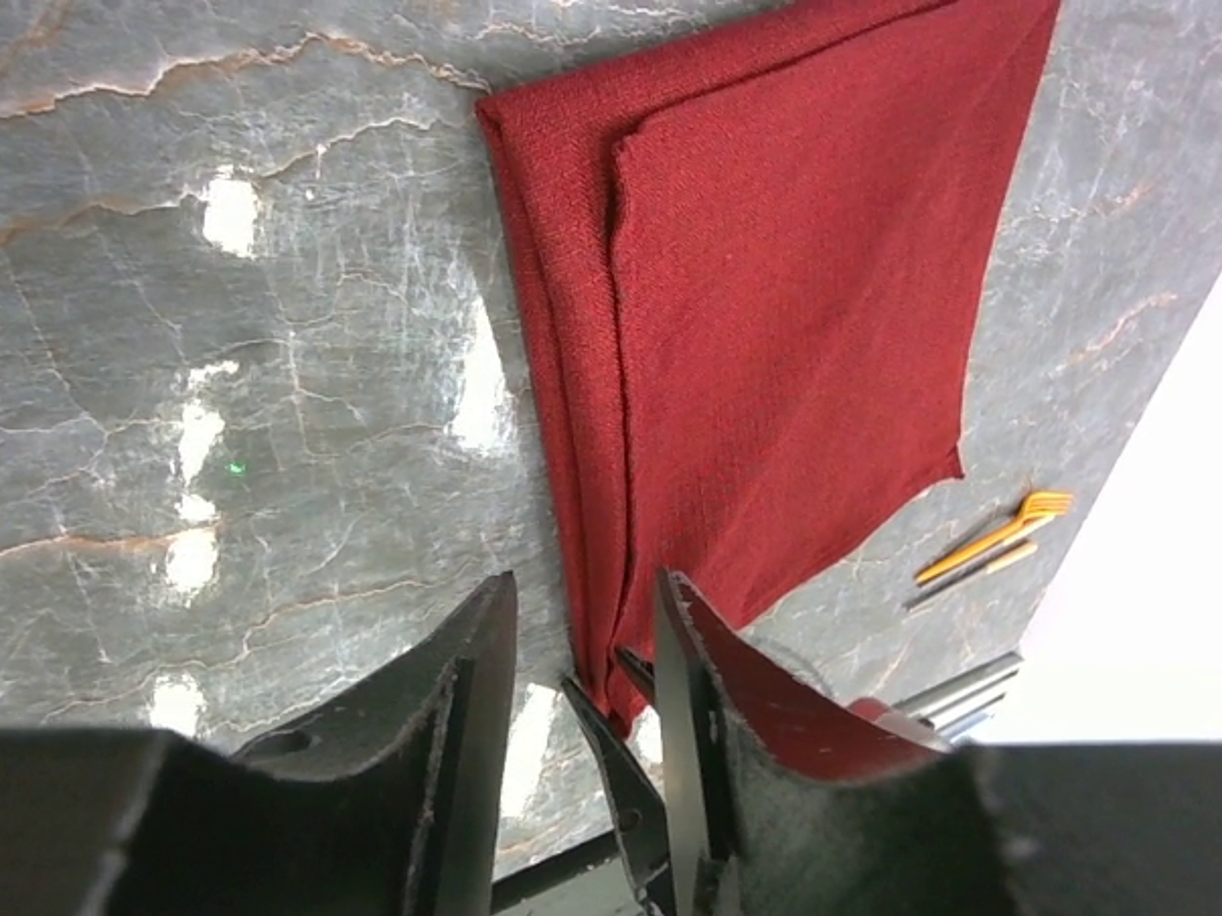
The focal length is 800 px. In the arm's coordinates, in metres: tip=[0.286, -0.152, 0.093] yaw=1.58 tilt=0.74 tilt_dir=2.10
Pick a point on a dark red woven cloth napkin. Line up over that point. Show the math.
Dark red woven cloth napkin: at (752, 207)
Going straight down, the gripper lands at: (380, 429)
Offset right in the image ≈ 0.123 m
Offset up in the image ≈ 0.042 m
Image right, in the arm's axes = (cos(yaw), sin(yaw)) = (cos(1.58), sin(1.58)) = (-0.009, 1.000)
Image up, in the arm's axes = (-sin(yaw), cos(yaw)) = (-1.000, -0.009)
Move = offset right × image right + offset up × image up = 0.123 × (-0.009, 1.000) + 0.042 × (-1.000, -0.009) = (-0.043, 0.123) m
Goal = tip + move = (0.286, -0.152) + (-0.043, 0.123) = (0.243, -0.029) m
Length of the move = √((-0.043)² + 0.123²) = 0.130 m
Lined up before the move (within 0.02 m)? 0.130 ≥ 0.02, so no
